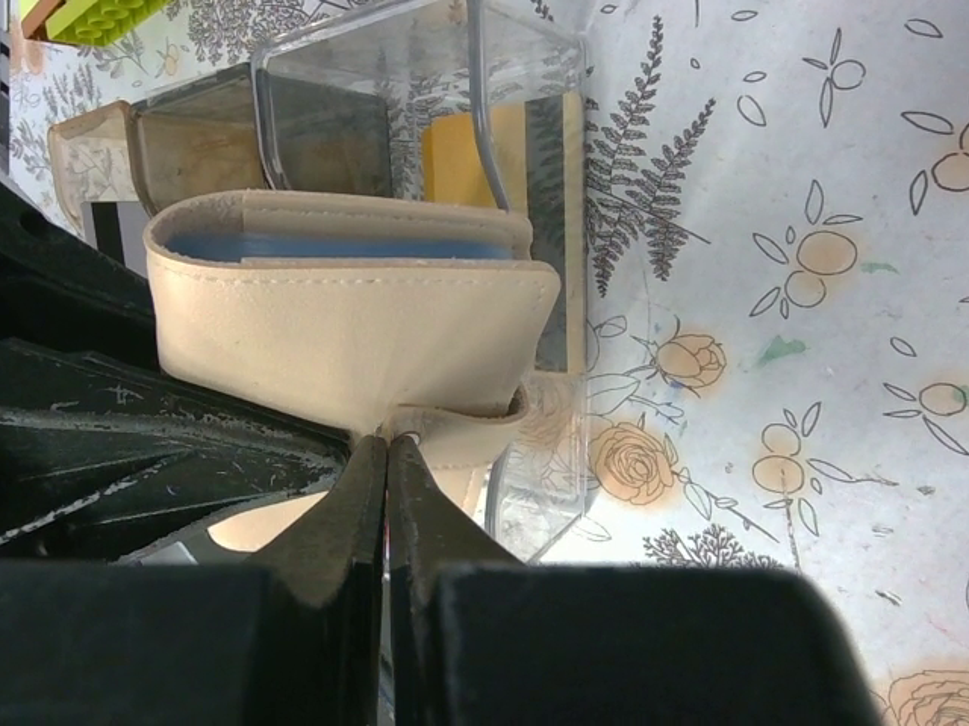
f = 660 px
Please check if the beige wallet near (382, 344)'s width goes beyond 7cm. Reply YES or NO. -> NO
